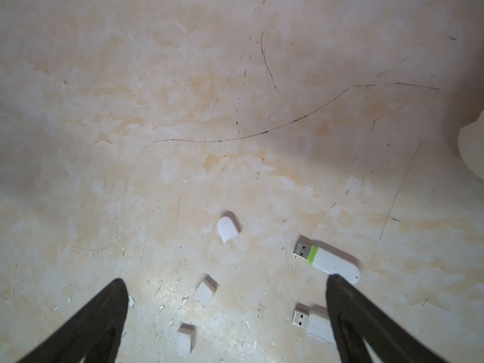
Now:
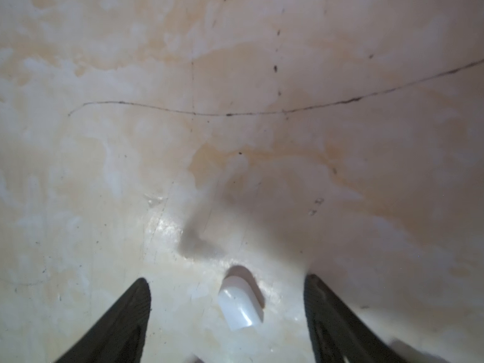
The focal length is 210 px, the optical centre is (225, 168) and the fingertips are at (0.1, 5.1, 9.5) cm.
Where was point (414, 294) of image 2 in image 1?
[302, 210]
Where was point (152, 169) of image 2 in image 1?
[185, 168]
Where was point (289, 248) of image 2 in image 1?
[249, 197]
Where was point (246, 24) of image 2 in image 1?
[225, 108]
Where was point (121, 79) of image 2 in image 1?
[174, 130]
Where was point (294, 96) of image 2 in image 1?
[244, 132]
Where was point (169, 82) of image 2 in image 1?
[195, 130]
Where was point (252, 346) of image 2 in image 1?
[235, 257]
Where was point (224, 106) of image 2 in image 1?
[218, 137]
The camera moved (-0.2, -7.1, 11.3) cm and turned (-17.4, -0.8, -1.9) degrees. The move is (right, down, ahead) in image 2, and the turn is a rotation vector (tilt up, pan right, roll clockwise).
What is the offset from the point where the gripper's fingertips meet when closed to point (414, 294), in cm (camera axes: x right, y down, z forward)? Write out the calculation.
In image 1: (302, 210)
Lens distortion: small
With the camera's turn undone = (302, 210) rotated by (17.4, 0.8, 1.9) degrees = (304, 148)
Parallax in y = 148 − 294 = -146 px
Pixels from centre = 148 − 168 = -20 px
Depth = (focal length × move down − pixels from centre × move ahead) ÷ parallax = (210 × (-7.1) − (-20) × 11.3) ÷ (-146) = (-1491 − (-226)) ÷ (-146) = -1265 ÷ (-146) = 8.7 cm
Right of the camera ≈ 7.9 cm
Down from the camera ≈ 4.9 cm
Offset = (right, down, depth) − fingertips = (7.9, 4.9, 8.7) − (0.1, 5.1, 9.5) = (7.8, -0.2, -0.8) cm
Between the fingers? no
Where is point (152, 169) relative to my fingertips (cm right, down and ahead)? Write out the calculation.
In image 1: (185, 168)
Lens distortion: small
With the camera's turn undone = (185, 168) rotated by (17.4, 0.8, 1.9) degrees = (187, 101)
Parallax in y = 101 − 169 = -68 px
Pixels from centre = 101 − 168 = -67 px
Depth = (focal length × move down − pixels from centre × move ahead) ÷ parallax = (210 × (-7.1) − (-67) × 11.3) ÷ (-68) = (-1491 − (-757.1)) ÷ (-68) = -733.9 ÷ (-68) = 10.8 cm
Right of the camera = (x − centre x) × depth ÷ focal length = (152 − 225) × 10.8 ÷ 210 = -3.8 cm
Down from the camera = (y − centre y) × depth ÷ focal length = (169 − 168) × 10.8 ÷ 210 = 0.1 cm
Offset = (right, down, depth) − fingertips = (-3.8, 0.1, 10.8) − (0.1, 5.1, 9.5) = (-3.9, -5.0, 1.3) cm
Between the fingers? no
